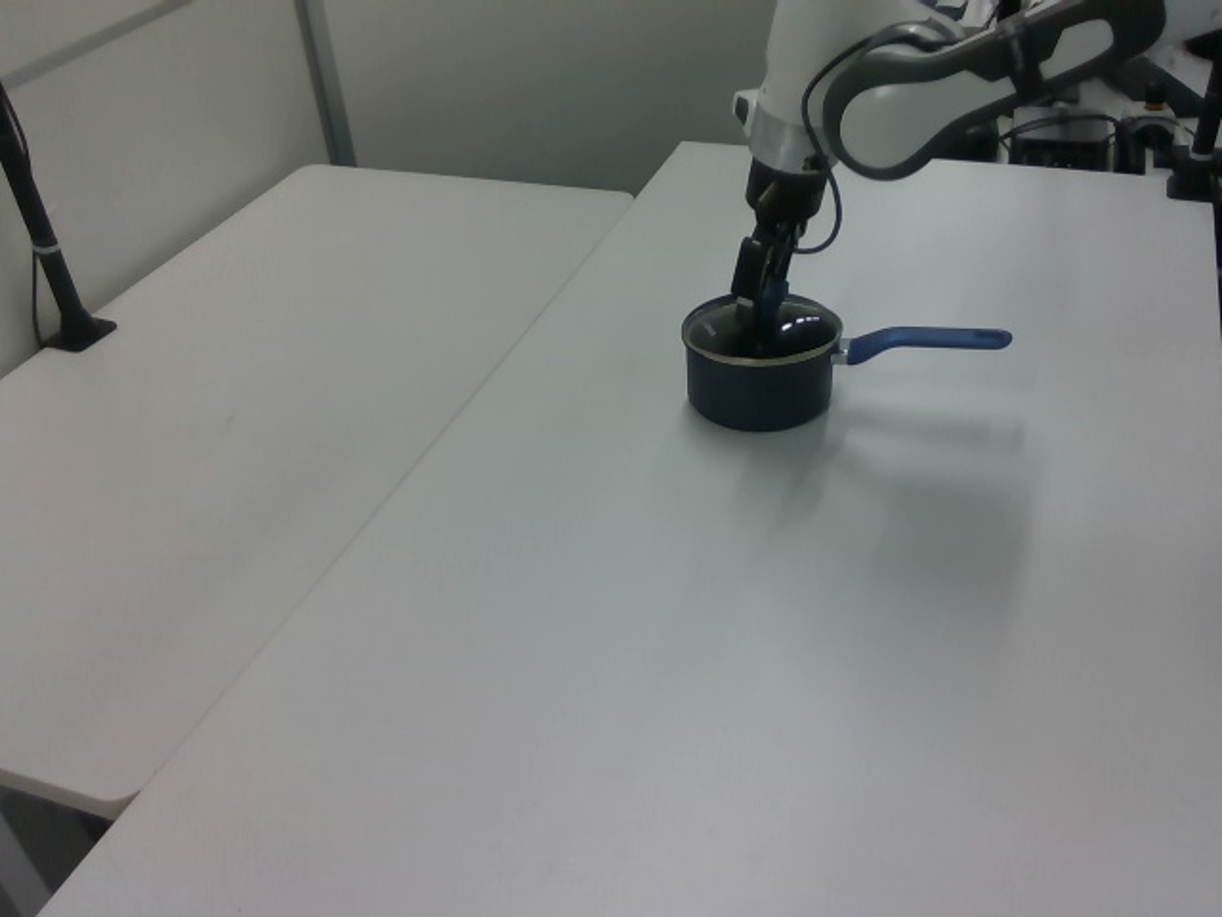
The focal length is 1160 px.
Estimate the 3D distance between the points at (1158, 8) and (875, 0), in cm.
22.8
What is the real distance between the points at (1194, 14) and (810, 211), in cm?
36.6
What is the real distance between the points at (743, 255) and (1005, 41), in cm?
32.1
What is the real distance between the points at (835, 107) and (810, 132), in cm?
10.1
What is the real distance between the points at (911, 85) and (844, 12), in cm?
11.4
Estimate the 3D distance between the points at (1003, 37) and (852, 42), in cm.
15.6
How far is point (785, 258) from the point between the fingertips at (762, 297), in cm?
5.0
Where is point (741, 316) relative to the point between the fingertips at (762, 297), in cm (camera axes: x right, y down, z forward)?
-2.7, 2.5, -4.3
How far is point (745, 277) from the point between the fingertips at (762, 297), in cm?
7.3
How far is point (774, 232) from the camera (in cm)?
112.8
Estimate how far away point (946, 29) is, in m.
0.99
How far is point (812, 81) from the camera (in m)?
1.02
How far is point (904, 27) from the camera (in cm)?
98.1
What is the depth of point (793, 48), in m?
1.00
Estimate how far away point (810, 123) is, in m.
1.04
